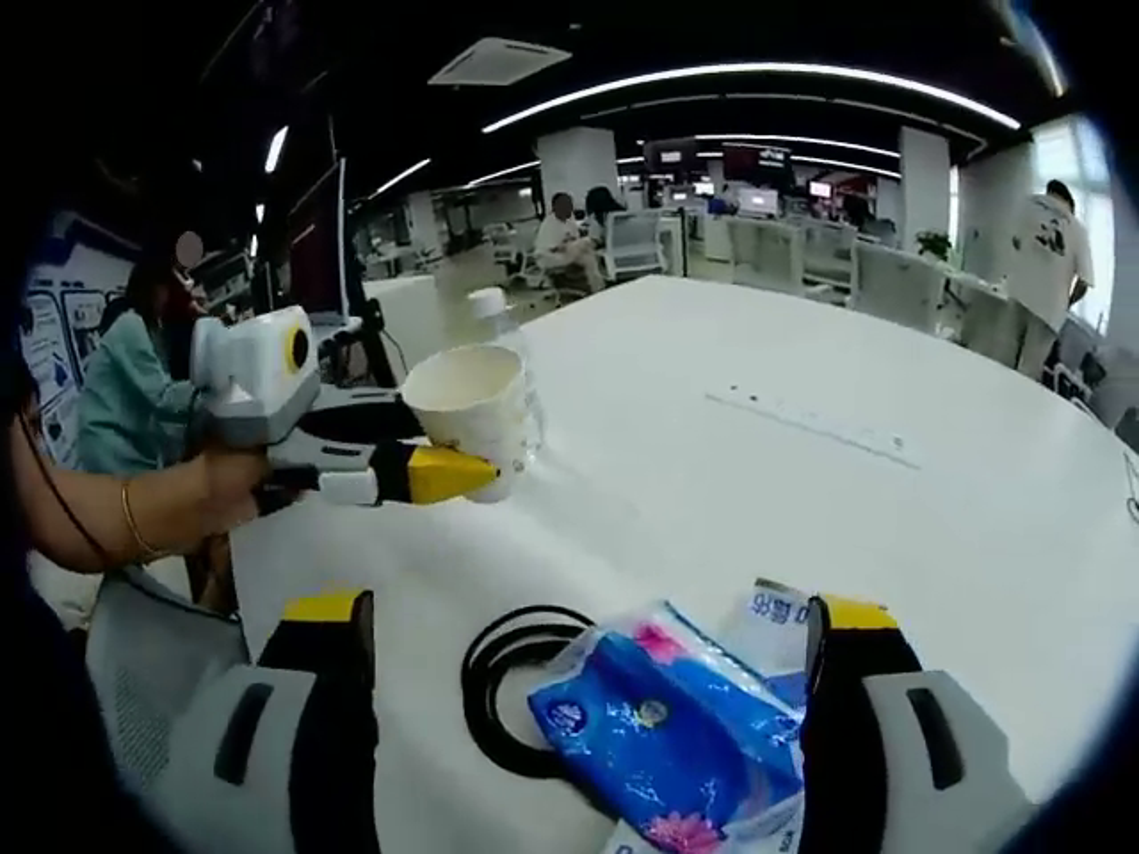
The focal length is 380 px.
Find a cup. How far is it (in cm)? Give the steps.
Position in the image: (465, 392)
Edges: (440, 445), (524, 388)
Size in pixels = sqrt((524 - 440)^2 + (445 - 388)^2) = 102 px
Actual size ≈ 5.5 cm
Distance = focal length * actual size / size in pixels = 380 * 5.5 / 102 = 20.5 cm
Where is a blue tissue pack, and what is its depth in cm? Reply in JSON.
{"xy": [662, 721], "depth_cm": 14.0}
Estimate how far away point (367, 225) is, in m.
4.444
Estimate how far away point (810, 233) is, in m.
2.252
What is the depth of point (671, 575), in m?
0.259
